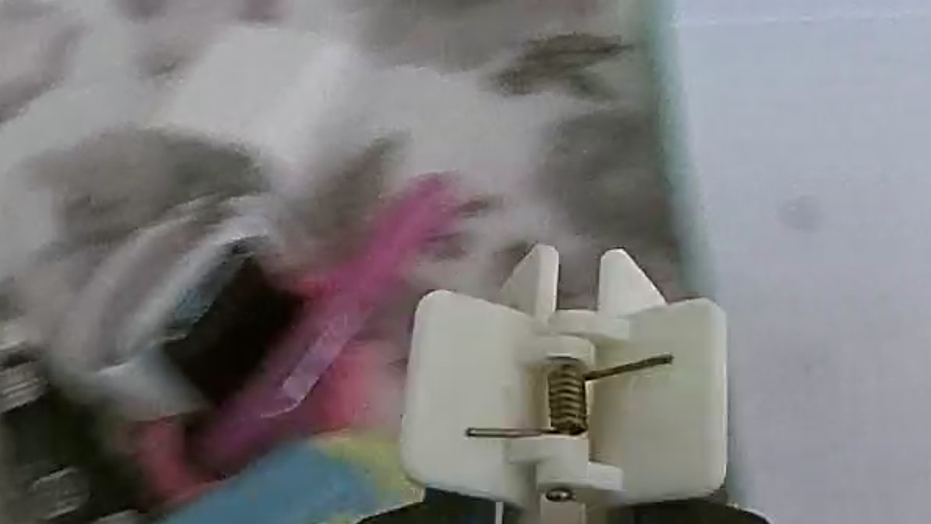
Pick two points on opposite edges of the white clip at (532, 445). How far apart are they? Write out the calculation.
Physical span ≈ 3.4 cm
Endpoints: (401, 445), (725, 445)
Span in the image = 725 - 401 = 324 px
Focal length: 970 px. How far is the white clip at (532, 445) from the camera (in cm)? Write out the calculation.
Distance from the camera = focal length × physical span / span in the image = 970 × 3.4 / 324 = 10.2 cm
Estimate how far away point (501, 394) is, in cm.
10.5
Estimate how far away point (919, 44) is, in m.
0.259
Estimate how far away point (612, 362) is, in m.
0.109
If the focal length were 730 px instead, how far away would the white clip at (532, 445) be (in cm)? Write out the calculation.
Distance from the camera = focal length × physical span / span in the image = 730 × 3.4 / 324 = 7.7 cm
